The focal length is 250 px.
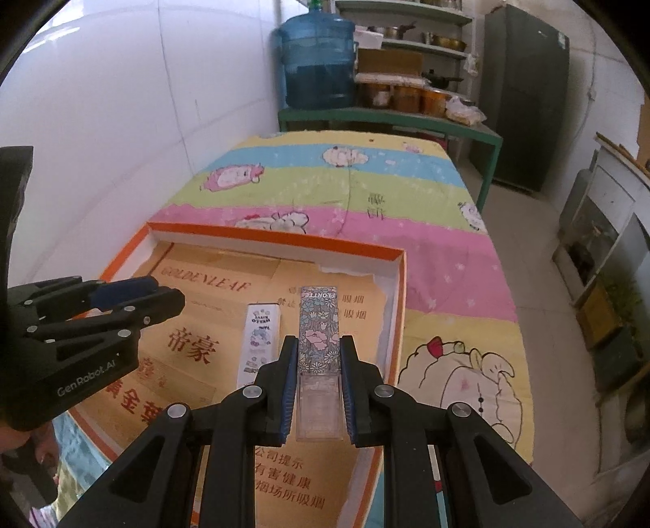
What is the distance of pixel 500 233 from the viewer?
107.7 cm

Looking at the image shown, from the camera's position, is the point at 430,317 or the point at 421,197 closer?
the point at 430,317

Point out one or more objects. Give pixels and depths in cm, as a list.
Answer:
- floral case [319, 337]: 11.7 cm

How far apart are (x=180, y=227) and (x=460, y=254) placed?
309mm

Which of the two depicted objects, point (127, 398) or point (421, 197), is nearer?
point (127, 398)

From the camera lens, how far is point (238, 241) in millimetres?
239

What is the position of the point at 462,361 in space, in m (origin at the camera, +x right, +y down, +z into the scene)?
(0.108, 0.064, 0.162)

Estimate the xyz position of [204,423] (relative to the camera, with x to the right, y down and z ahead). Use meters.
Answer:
(-0.037, 0.046, 0.064)

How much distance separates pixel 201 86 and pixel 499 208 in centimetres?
162.2

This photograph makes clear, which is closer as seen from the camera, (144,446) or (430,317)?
(144,446)

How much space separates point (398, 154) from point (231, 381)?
0.467 meters

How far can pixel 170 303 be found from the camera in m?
0.147

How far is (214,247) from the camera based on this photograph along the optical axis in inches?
9.93

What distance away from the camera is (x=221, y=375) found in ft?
0.524

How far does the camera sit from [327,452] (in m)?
0.127

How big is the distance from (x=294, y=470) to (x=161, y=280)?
220mm

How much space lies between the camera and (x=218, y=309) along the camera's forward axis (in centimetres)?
19.9

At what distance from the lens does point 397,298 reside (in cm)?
17.9
